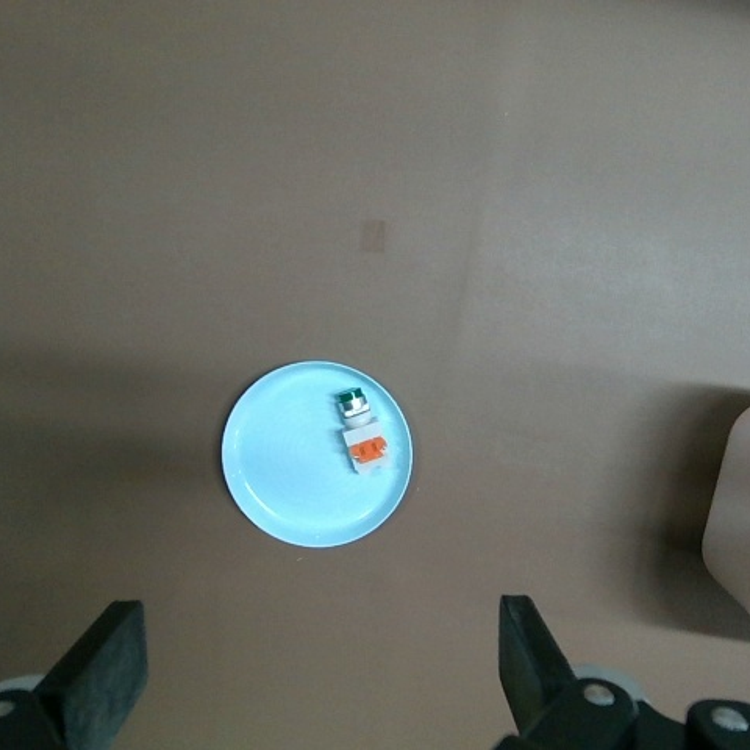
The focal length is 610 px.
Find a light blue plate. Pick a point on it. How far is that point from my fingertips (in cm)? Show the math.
Where the fingertips would meet: at (327, 610), depth ≈ 16.4 cm
Light blue plate: at (294, 483), depth ≈ 60.1 cm
Ahead = object depth - fingertip depth = 60.1 - 16.4 = 43.7 cm
Right of the fingertips ≈ -6.0 cm
Down from the fingertips ≈ 3.9 cm
Straight-line distance = √(ahead² + right² + down²) = √(43.7² + (-6.0)² + 3.9²) = 44.3 cm
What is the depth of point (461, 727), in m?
0.635
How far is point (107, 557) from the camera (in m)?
0.612
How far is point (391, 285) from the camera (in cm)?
57.9
